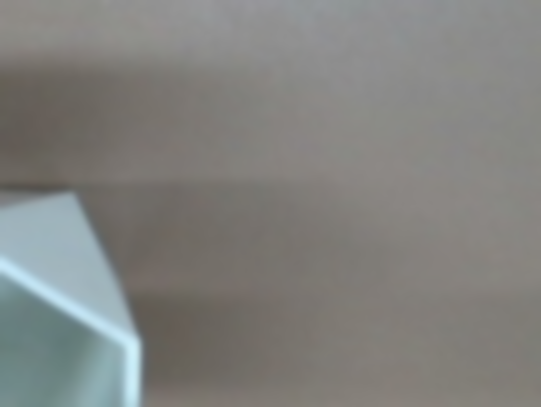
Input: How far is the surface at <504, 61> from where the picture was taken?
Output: The camera is separated from the surface at <504, 61> by 0.246 meters.
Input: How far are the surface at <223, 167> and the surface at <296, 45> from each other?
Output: distance from the surface at <223, 167> to the surface at <296, 45> is roughly 0.043 meters
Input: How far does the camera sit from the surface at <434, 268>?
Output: The range from the camera to the surface at <434, 268> is 0.258 meters.
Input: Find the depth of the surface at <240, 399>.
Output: The surface at <240, 399> appears at a camera distance of 0.259 meters.
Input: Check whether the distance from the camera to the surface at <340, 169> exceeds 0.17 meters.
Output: Yes.
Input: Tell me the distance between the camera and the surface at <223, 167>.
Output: In camera coordinates, the surface at <223, 167> has a depth of 0.240 meters.
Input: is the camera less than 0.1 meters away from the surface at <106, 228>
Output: No.
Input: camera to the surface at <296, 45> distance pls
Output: The camera is separated from the surface at <296, 45> by 0.235 meters.
